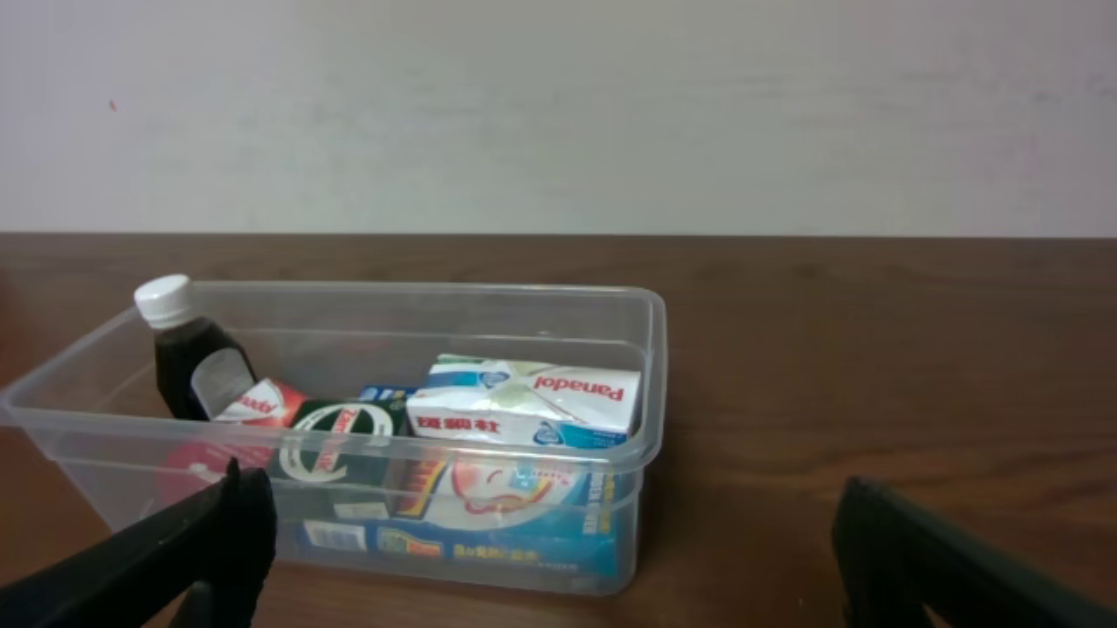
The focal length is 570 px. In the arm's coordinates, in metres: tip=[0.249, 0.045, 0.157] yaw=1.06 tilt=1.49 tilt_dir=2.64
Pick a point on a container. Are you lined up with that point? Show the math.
Container: at (335, 337)
Where the gripper would land if lowered straight down: below the picture
Error right in the picture ≈ -0.153 m
Error up in the picture ≈ 0.241 m
Picture right, in the arm's axes = (cos(yaw), sin(yaw)) = (cos(1.06), sin(1.06)) = (0.489, 0.872)
Picture up, in the arm's axes = (-sin(yaw), cos(yaw)) = (-0.872, 0.489)
Move = error right × picture right + error up × picture up = -0.153 × (0.489, 0.872) + 0.241 × (-0.872, 0.489) = (-0.285, -0.016) m
New position = tip + move = (0.249, 0.045) + (-0.285, -0.016) = (-0.036, 0.029) m
Distance to move = √((-0.285)² + (-0.016)²) = 0.285 m
Lined up (within 0.02 m)? 0.285 ≥ 0.02, so no
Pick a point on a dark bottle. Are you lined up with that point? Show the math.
Dark bottle: at (203, 368)
Where the gripper would land if lowered straight down: below the picture
Error right in the picture ≈ -0.224 m
Error up in the picture ≈ 0.211 m
Picture right, in the arm's axes = (cos(yaw), sin(yaw)) = (cos(1.06), sin(1.06)) = (0.489, 0.872)
Picture up, in the arm's axes = (-sin(yaw), cos(yaw)) = (-0.872, 0.489)
Move = error right × picture right + error up × picture up = -0.224 × (0.489, 0.872) + 0.211 × (-0.872, 0.489) = (-0.294, -0.092) m
New position = tip + move = (0.249, 0.045) + (-0.294, -0.092) = (-0.045, -0.047) m
Distance to move = √((-0.294)² + (-0.092)²) = 0.308 m
Lined up (within 0.02 m)? 0.308 ≥ 0.02, so no
